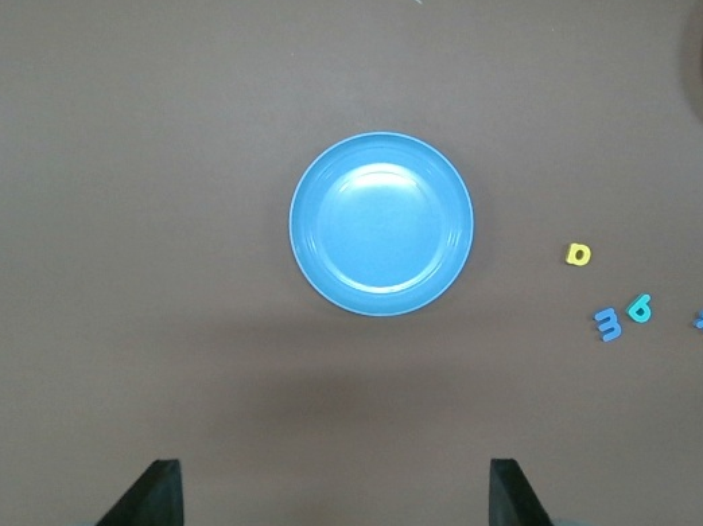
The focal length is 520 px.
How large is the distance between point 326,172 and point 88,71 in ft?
0.897

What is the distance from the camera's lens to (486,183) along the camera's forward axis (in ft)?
1.896

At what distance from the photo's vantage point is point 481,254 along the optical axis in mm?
587

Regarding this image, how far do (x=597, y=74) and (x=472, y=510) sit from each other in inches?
20.70

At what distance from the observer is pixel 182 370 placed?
60.0 cm

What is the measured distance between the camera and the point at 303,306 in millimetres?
592

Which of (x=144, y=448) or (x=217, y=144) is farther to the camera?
(x=144, y=448)

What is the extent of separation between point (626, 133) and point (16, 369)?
73.7 cm

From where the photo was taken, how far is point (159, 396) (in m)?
0.603

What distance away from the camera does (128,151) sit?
573 mm

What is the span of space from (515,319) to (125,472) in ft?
1.605

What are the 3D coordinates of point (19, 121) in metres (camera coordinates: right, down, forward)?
(-0.354, -0.151, 0.569)

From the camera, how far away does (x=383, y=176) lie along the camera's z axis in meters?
0.570

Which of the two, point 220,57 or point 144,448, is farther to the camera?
point 144,448

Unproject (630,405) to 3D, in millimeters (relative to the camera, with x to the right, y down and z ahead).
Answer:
(336, 171, 607)

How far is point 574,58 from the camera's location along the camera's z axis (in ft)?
1.841

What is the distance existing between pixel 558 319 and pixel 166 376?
0.456m

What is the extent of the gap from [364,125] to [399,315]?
214 mm

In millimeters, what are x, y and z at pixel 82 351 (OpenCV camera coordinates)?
(-304, 101, 598)

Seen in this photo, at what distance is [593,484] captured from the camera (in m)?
0.618
